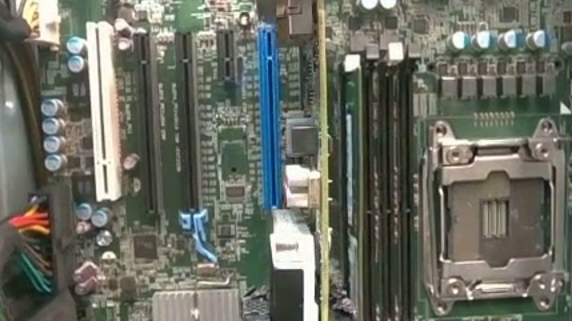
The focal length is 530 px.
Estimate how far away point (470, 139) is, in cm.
27.1
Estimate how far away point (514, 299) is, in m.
0.28
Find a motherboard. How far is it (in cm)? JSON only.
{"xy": [490, 49], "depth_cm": 26.8}
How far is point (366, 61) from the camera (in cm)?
25.3
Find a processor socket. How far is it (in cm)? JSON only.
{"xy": [492, 193], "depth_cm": 27.2}
